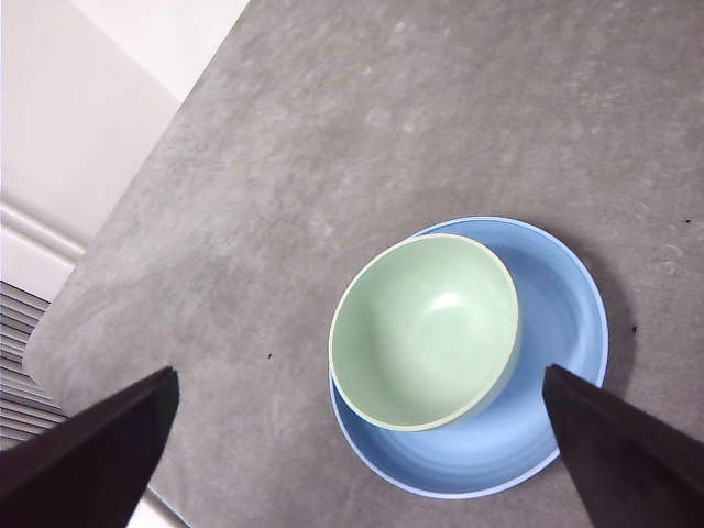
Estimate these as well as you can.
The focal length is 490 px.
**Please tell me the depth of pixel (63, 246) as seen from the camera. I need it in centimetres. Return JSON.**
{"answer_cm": 144.6}

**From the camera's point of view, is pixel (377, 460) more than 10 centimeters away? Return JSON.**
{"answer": true}

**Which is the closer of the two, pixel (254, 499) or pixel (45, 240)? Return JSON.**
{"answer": "pixel (254, 499)"}

